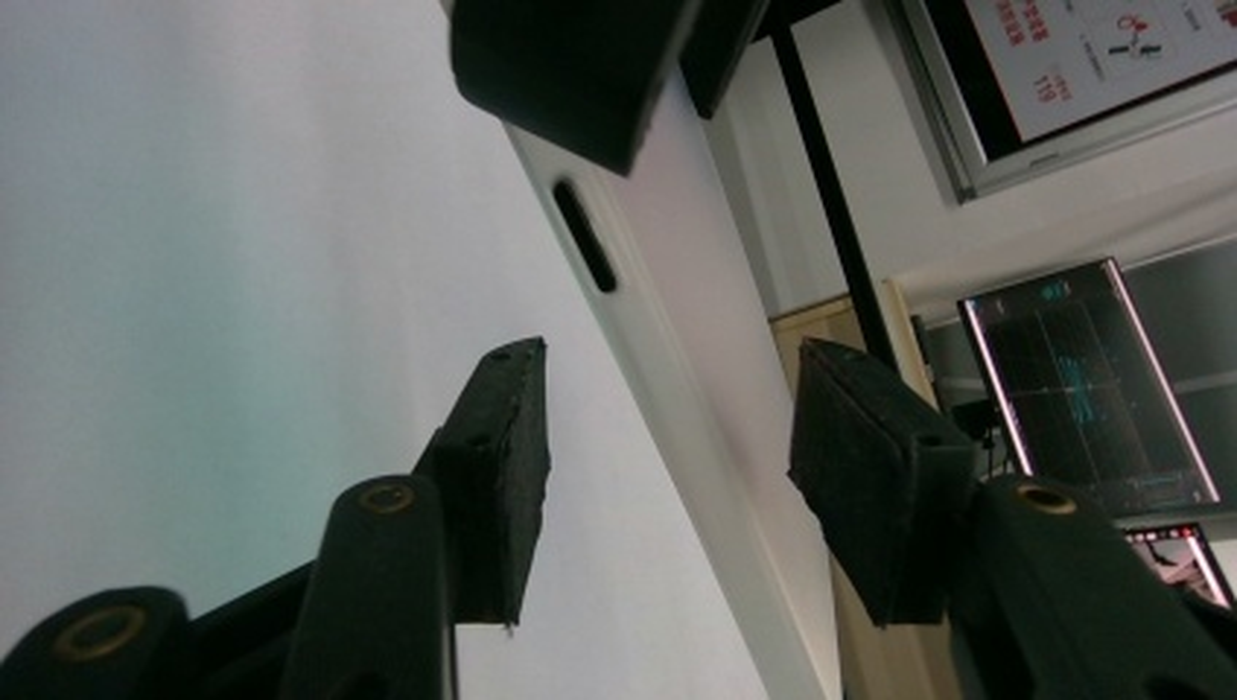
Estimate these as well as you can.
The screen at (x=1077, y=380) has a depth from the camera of 151 centimeters.
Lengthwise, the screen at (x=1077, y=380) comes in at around 58 centimeters.
